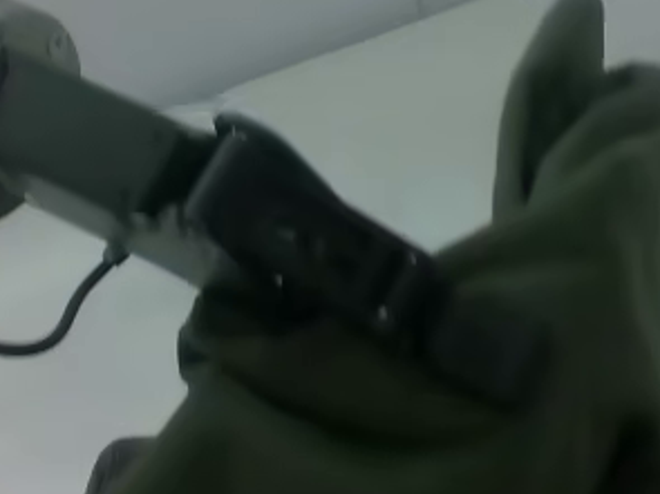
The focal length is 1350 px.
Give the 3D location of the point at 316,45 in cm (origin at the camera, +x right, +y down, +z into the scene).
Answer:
(-1.1, -15.9, 106.6)

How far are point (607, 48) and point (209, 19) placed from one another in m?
0.29

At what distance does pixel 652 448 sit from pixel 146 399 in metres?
0.22

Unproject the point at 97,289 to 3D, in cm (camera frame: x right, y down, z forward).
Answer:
(-11.7, 2.1, 68.2)

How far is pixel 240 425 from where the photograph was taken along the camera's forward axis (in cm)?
33.9

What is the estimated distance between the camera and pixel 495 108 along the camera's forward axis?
33.40 inches

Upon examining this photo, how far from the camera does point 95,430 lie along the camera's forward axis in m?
0.55

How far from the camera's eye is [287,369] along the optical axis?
33.6 centimetres

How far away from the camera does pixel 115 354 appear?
1.992 feet

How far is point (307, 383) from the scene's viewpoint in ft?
1.11

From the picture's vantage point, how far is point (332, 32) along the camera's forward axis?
1.07 m

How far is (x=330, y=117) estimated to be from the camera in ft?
2.93

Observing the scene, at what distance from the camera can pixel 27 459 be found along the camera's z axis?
535 millimetres

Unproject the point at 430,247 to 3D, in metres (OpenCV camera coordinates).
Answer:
(0.049, 0.000, 0.656)
